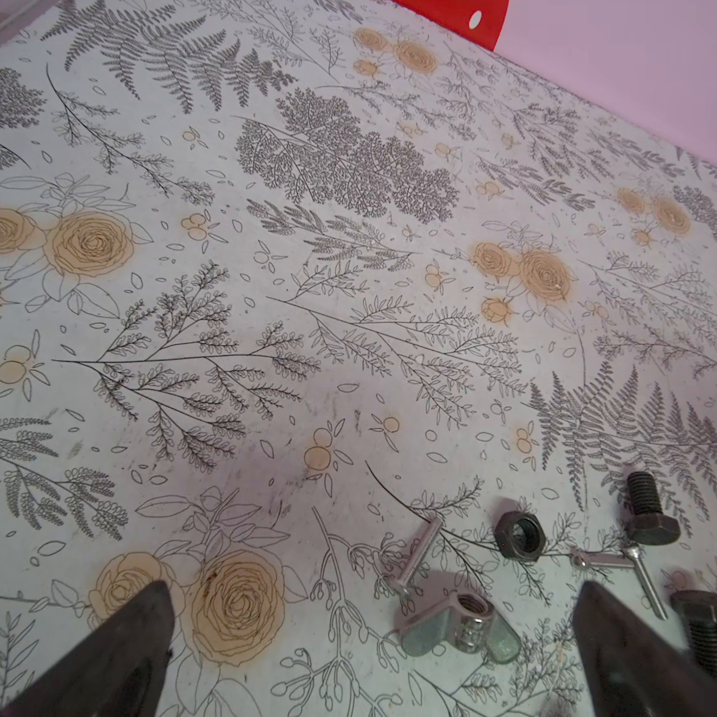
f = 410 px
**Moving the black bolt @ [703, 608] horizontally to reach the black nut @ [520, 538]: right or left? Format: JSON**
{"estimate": "left"}

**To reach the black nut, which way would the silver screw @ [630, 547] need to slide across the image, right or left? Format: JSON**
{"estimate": "left"}

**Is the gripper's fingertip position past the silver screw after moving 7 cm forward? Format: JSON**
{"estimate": false}

